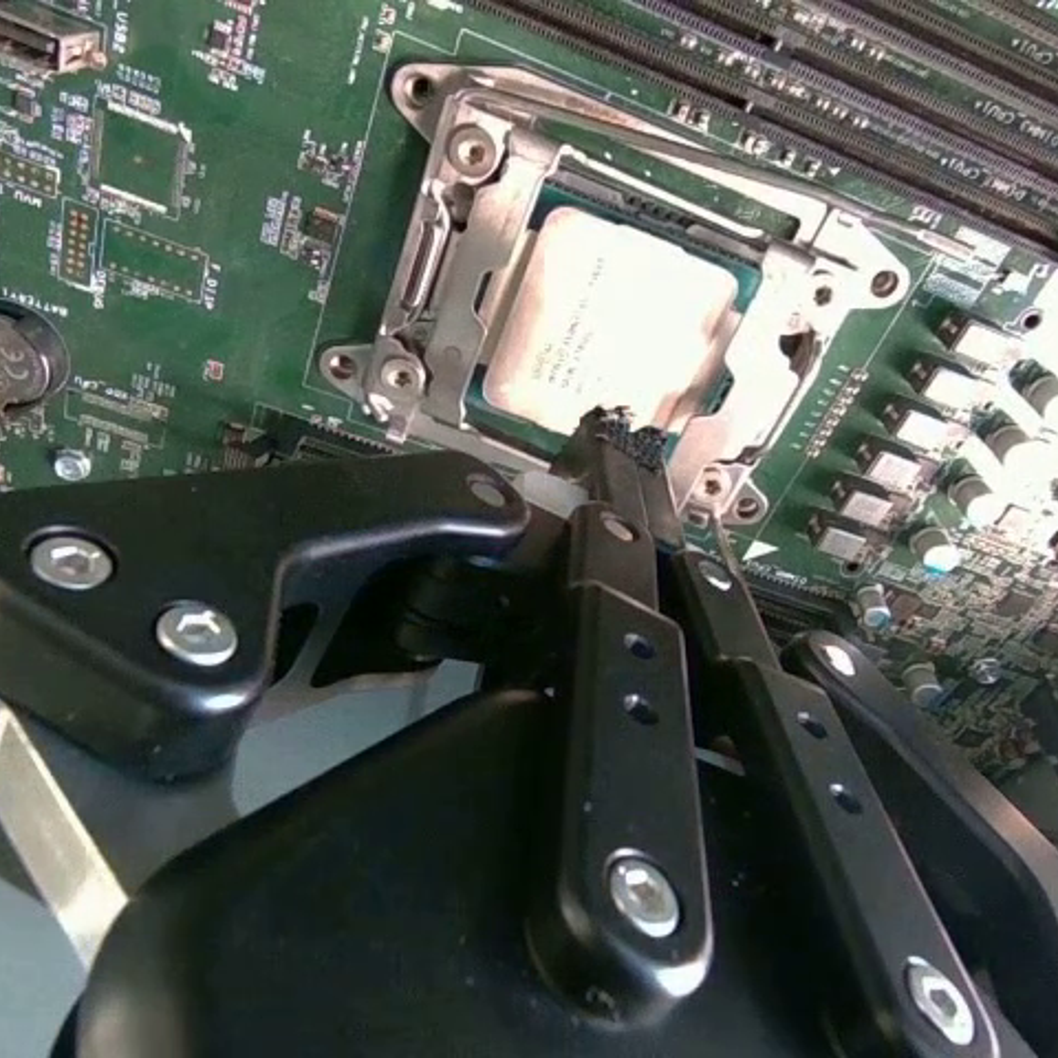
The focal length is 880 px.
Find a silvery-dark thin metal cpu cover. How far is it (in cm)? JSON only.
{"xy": [433, 289], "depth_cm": 16.7}
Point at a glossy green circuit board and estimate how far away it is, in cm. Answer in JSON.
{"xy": [234, 133], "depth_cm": 15.7}
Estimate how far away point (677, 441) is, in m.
0.17
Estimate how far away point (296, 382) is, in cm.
18.4
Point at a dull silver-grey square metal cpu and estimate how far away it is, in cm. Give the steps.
Location: (602, 329)
Opposite edges: (514, 298), (709, 375)
Span in the image = sqrt((709 - 514)**2 + (375 - 298)**2) = 210 px
True span ~ 4.1 cm
Depth = focal length * true span / span in the image = 880 * 4.1 / 210 = 17.2 cm
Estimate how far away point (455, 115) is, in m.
0.15
